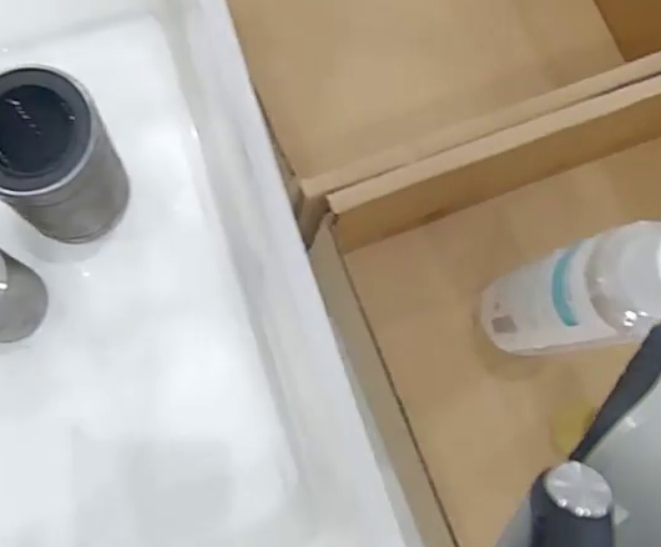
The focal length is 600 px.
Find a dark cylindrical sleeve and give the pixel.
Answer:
[45, 154]

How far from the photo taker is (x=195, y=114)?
0.288m

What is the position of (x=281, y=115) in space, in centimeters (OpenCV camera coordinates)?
(-2.5, -7.7, 29.3)

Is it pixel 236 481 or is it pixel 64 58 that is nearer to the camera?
pixel 236 481

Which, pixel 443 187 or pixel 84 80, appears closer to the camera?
pixel 443 187

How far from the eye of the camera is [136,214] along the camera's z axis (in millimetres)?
278

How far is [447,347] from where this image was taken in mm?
283

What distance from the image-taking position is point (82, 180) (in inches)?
8.55

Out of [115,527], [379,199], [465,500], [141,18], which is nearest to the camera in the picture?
[379,199]

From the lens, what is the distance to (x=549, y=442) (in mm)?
281

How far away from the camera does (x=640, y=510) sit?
3.36 inches

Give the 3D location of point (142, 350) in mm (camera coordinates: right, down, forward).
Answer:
(-87, 34, 267)

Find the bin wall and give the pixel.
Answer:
[245,90]

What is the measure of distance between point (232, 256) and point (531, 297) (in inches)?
5.20

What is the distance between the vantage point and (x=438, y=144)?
0.233 meters

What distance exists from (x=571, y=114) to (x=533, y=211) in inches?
2.67

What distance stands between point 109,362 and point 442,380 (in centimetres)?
15.4

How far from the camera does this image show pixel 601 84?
24.5cm

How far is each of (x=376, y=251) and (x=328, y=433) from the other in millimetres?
113

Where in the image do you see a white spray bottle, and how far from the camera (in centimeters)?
(619, 279), 19.3 centimeters
